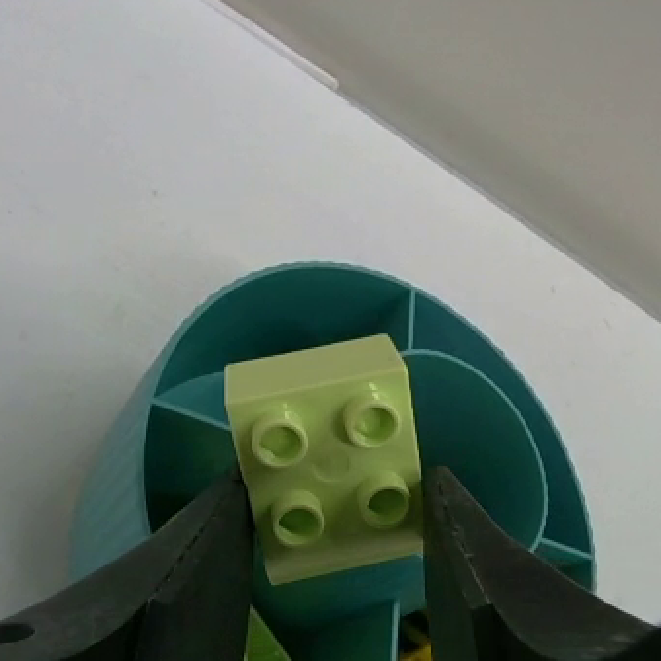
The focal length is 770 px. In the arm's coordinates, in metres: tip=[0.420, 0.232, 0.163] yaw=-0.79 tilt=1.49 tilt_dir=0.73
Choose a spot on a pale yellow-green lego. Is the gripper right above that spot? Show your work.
Pale yellow-green lego: pixel (322, 429)
Spot straight below the gripper: (341, 485)
Gap right in the picture ≈ -0.013 m
Gap up in the picture ≈ 0.000 m
Picture right, in the arm's axes = (cos(yaw), sin(yaw)) = (cos(-0.79), sin(-0.79)) = (0.704, -0.710)
Picture up, in the arm's axes = (-sin(yaw), cos(yaw)) = (0.710, 0.704)
Move = gap right × picture right + gap up × picture up = -0.013 × (0.704, -0.710) + 0.000 × (0.710, 0.704) = (-0.009, 0.009) m
New position = tip + move = (0.420, 0.232) + (-0.009, 0.009) = (0.411, 0.241) m
Distance to move = √((-0.009)² + 0.009²) = 0.013 m
Lined up (within 0.02 m)? 0.013 < 0.02, so yes
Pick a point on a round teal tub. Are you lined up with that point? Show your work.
Round teal tub: pixel (127, 502)
Spot straight below the gripper: (341, 485)
Gap right in the picture ≈ -0.030 m
Gap up in the picture ≈ 0.008 m (as if seen from straight overhead; perspective puts the point's pixel below the landing spot)
Picture right, in the arm's axes = (cos(yaw), sin(yaw)) = (cos(-0.79), sin(-0.79)) = (0.704, -0.710)
Picture up, in the arm's axes = (-sin(yaw), cos(yaw)) = (0.710, 0.704)
Move = gap right × picture right + gap up × picture up = -0.030 × (0.704, -0.710) + 0.008 × (0.710, 0.704) = (-0.015, 0.027) m
New position = tip + move = (0.420, 0.232) + (-0.015, 0.027) = (0.405, 0.259) m
Distance to move = √((-0.015)² + 0.027²) = 0.031 m
Lined up (within 0.02 m)? 0.031 ≥ 0.02, so no
